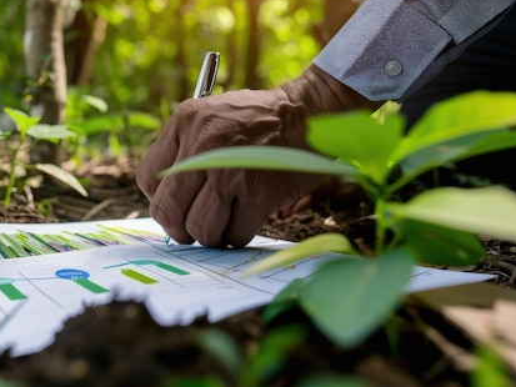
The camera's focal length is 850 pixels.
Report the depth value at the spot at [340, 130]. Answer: 12.5 inches
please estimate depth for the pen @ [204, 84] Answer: 22.2 inches
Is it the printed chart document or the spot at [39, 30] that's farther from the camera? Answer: the spot at [39, 30]
